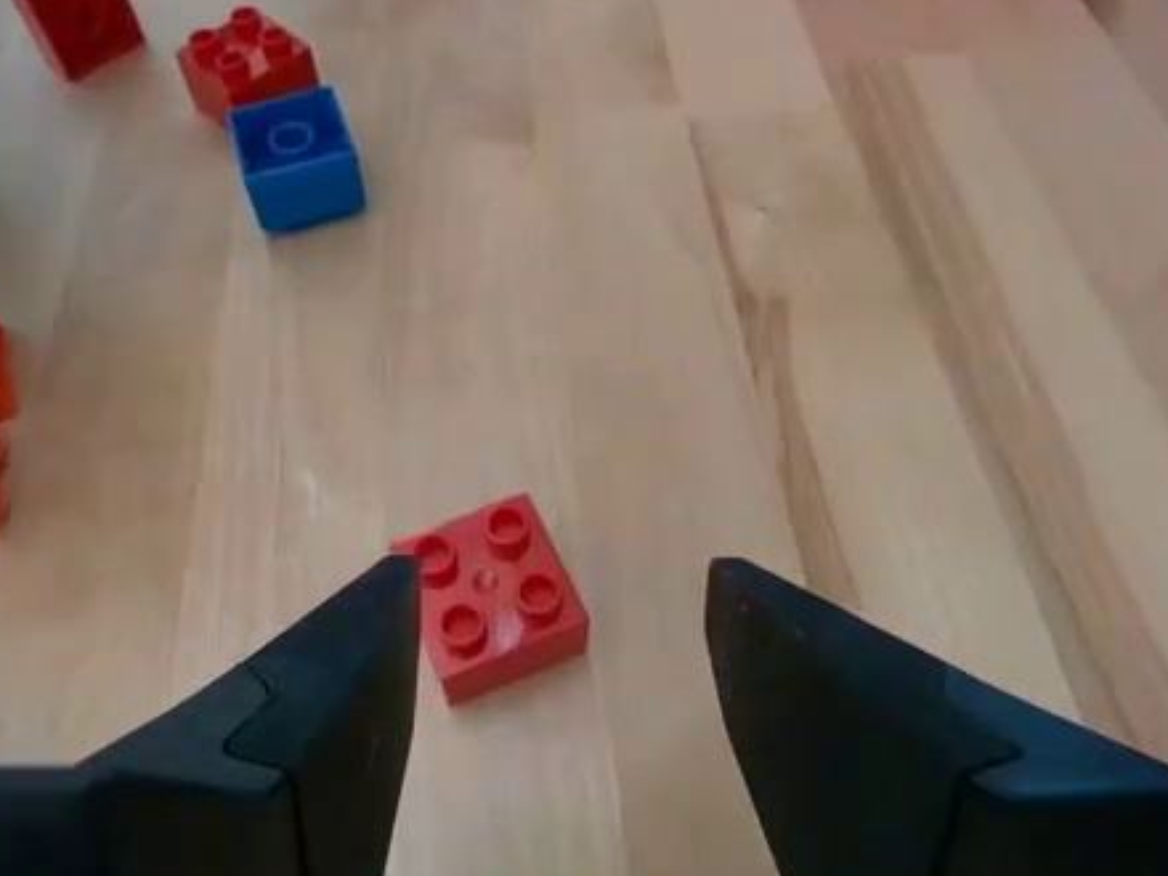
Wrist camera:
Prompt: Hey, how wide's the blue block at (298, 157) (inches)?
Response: approx. 1.3 inches

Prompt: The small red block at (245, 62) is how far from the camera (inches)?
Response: approx. 10.2 inches

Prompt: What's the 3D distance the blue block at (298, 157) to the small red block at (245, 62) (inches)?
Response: approx. 1.8 inches

